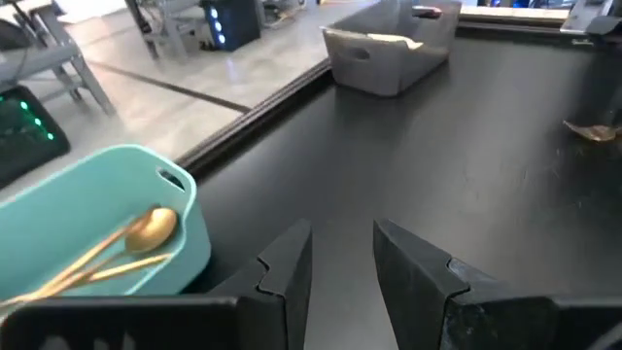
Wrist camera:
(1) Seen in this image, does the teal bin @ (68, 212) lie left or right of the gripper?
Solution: Left
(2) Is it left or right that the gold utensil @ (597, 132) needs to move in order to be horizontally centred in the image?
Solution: Left
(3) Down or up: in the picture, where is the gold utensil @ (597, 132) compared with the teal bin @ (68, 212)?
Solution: Up
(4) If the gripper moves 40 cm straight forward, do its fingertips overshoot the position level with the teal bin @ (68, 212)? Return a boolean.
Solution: True
